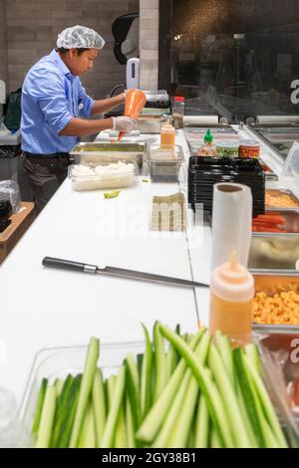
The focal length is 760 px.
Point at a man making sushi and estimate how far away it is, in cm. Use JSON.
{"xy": [61, 110], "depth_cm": 304.8}
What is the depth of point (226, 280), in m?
1.274
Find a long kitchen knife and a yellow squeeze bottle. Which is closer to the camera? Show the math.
Long kitchen knife: at (119, 273), depth ~ 174.7 cm
Yellow squeeze bottle: at (232, 302), depth ~ 127.3 cm
Comparison: 127.3 < 174.7
Closer: yellow squeeze bottle
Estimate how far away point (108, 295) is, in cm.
165.9
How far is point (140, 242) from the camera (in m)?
1.983
